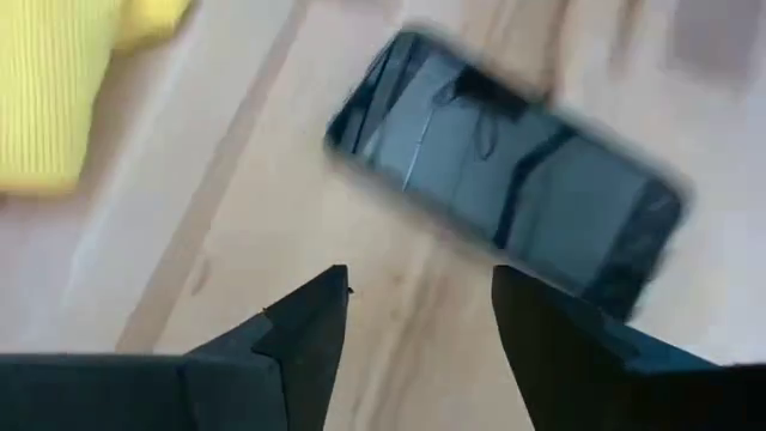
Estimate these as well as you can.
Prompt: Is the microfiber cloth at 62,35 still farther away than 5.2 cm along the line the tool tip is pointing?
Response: yes

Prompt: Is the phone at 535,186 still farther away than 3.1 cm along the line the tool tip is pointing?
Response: yes

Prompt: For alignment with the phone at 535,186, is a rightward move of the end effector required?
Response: yes

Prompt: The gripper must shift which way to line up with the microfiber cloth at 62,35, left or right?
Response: left

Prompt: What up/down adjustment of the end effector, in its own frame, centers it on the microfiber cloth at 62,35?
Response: 7.2 cm up

